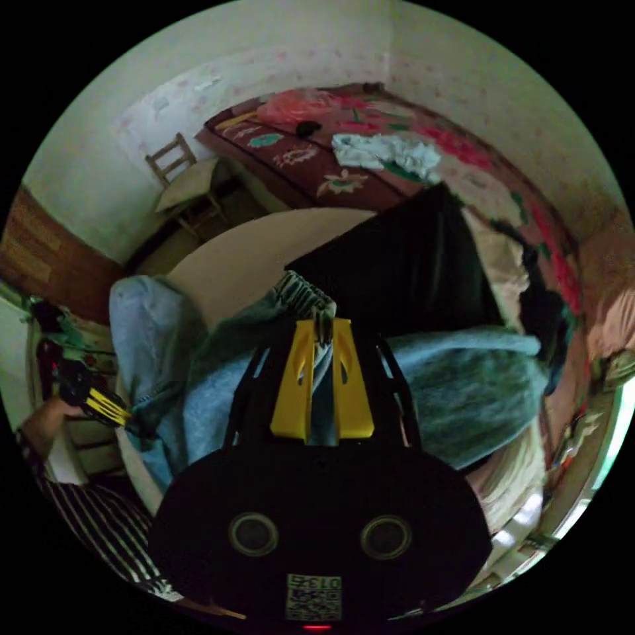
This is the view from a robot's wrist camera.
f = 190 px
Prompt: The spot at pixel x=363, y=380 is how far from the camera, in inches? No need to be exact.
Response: Somewhere near 3 in.

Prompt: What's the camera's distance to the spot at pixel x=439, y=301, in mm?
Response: It's roughly 235 mm from the lens.

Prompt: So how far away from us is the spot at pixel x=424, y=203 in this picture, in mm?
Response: Around 241 mm.

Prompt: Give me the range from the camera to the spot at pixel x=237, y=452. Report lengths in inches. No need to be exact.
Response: That's 2 in.

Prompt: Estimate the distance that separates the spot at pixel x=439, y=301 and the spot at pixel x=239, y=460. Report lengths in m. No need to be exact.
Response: roughly 0.28 m

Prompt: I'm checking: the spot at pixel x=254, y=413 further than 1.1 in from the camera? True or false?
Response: True.

